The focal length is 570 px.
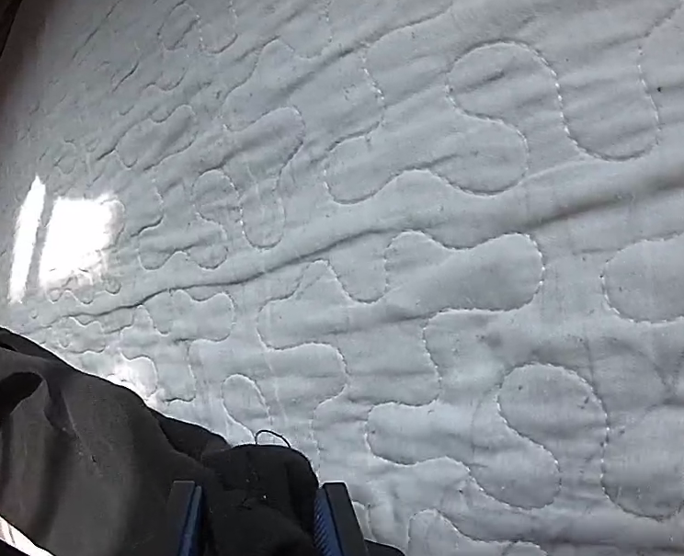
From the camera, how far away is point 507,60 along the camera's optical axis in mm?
108

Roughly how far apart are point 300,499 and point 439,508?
0.134 ft

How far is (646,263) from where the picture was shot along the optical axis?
3.63 inches

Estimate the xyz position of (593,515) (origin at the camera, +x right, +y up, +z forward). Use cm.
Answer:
(5.3, -4.5, 9.9)

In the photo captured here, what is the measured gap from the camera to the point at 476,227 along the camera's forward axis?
0.117 metres

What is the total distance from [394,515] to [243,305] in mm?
78

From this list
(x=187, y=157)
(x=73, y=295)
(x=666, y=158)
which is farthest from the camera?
(x=73, y=295)

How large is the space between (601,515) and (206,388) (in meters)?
0.136

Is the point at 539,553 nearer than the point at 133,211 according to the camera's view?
Yes

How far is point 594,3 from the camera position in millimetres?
93

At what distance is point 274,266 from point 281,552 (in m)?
0.079

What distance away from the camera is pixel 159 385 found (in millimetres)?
213

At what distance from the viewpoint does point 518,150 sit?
4.29 inches

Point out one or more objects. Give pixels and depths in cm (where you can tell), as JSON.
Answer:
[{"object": "black cloth", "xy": [74, 447]}, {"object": "quilted mattress", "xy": [562, 180], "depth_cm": 10.3}]

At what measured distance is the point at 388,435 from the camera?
139 millimetres

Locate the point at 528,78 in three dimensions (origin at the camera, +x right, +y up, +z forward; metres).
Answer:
(0.038, 0.041, 0.106)

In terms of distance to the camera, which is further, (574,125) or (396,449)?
(396,449)

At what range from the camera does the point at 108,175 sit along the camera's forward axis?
0.739ft
